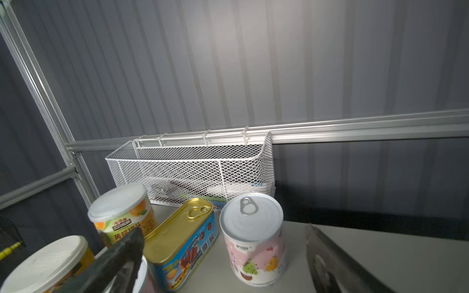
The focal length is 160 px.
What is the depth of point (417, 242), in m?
0.190
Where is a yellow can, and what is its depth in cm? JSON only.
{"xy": [178, 244], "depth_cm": 19.5}
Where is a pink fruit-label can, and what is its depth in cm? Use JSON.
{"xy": [251, 216], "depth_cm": 19.7}
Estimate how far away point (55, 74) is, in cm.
57.4
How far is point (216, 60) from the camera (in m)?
0.338
